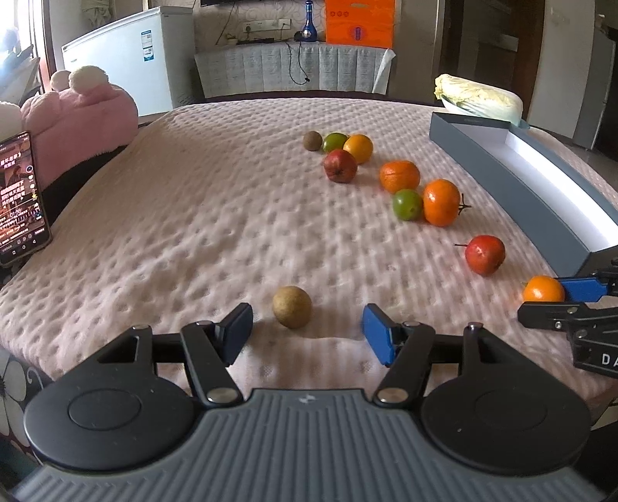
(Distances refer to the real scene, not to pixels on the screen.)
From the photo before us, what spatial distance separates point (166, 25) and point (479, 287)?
186.3cm

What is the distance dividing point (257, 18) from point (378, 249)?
7.149ft

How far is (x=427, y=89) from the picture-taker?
1891 millimetres

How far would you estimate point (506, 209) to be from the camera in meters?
0.252

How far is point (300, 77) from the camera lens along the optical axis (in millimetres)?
1560

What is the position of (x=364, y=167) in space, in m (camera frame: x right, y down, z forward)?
(0.062, -0.083, 0.310)

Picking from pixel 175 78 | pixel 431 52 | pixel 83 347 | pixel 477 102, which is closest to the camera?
pixel 83 347

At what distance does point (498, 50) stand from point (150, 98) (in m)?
3.353

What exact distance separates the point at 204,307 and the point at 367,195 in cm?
17.9

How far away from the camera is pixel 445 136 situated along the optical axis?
1.125 ft

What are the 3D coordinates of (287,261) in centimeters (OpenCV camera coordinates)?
(-1.5, 1.3, 20.5)

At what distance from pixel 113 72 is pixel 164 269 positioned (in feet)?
6.066

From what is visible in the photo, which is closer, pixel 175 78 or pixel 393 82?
pixel 175 78

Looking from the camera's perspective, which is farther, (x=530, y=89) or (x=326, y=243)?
(x=530, y=89)

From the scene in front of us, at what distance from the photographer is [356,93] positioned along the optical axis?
162.6cm

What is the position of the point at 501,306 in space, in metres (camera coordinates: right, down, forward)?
(0.138, 0.046, 0.168)

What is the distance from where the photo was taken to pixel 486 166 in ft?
0.890

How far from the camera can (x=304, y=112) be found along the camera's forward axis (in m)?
0.459

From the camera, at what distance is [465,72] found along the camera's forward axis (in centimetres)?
268.1

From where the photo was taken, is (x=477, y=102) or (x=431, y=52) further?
(x=431, y=52)

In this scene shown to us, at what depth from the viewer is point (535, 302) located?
14.5 centimetres

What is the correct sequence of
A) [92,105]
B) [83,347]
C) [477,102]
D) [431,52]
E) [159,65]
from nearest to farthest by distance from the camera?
1. [83,347]
2. [92,105]
3. [477,102]
4. [159,65]
5. [431,52]

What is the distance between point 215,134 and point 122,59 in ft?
5.173
